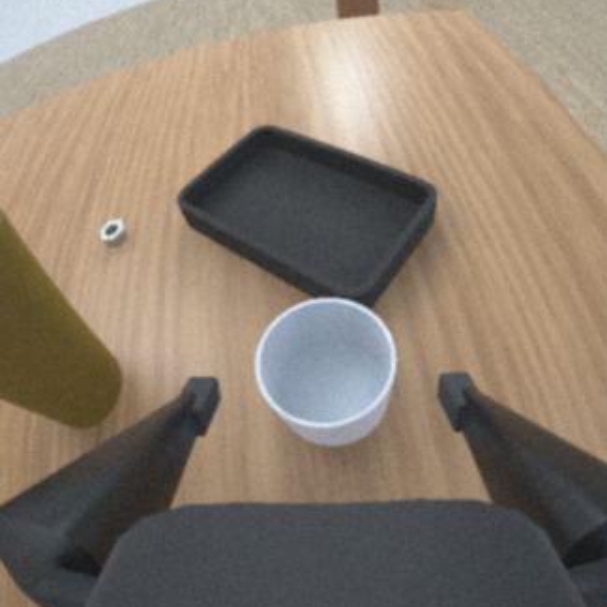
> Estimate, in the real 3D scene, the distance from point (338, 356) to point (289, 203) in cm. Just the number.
10.5
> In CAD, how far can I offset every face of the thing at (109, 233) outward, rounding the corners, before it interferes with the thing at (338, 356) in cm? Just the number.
14.3
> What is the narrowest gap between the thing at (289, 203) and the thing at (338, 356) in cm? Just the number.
1.4
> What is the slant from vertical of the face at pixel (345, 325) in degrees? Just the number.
2
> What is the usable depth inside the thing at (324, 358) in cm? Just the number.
3.4
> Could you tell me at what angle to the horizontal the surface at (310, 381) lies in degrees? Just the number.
0
